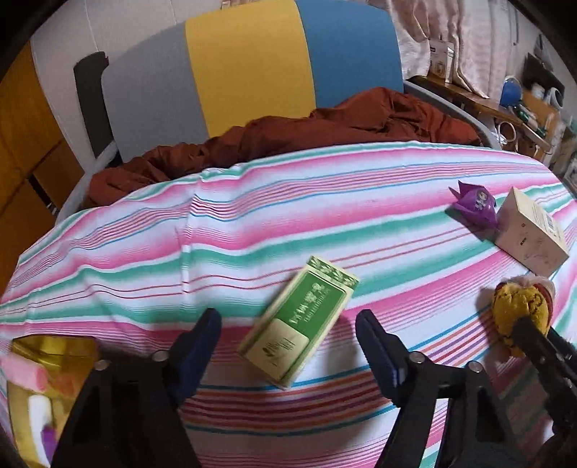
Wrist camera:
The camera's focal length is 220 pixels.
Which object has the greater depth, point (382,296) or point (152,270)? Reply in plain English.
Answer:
Point (152,270) is the farther one.
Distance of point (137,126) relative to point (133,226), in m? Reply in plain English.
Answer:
Estimated: 0.656 m.
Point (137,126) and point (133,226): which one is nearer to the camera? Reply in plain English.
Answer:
Point (133,226) is closest.
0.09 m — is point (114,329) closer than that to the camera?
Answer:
Nope.
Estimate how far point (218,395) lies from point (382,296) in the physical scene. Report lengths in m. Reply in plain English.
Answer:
That's roughly 0.123 m.
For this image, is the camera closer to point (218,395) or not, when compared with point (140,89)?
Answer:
Yep.
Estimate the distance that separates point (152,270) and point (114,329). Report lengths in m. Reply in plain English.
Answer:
Roughly 0.063 m in a straight line.
